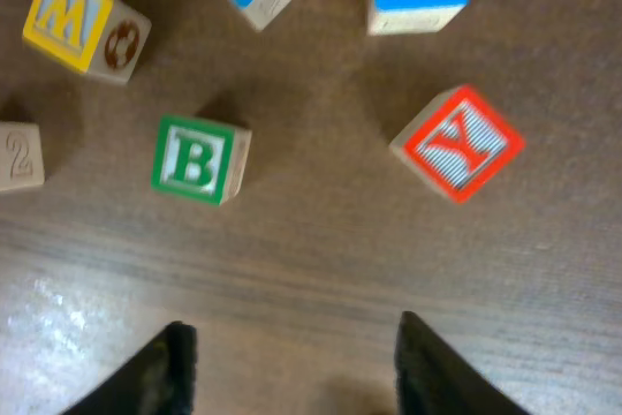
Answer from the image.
(1) Measure the sideways offset of the cube at (202,145) from the jaws. A rough figure will do.
Solution: Left: 0.03 meters.
(2) Relative to the gripper, where exactly is the yellow block at (50,30): left/right, above/below, ahead/behind? A rough figure will do.
Solution: Left: 0.09 meters / up: 0.07 meters / forward: 0.09 meters.
(3) What is the remaining forward travel for the fingers to reach the cube at (202,145)? A rough figure will do.
Solution: Approximately 0.07 meters.
(4) Operator here: in the gripper camera, should I jog up or down to aim at the cube at (202,145)?
Solution: Up.
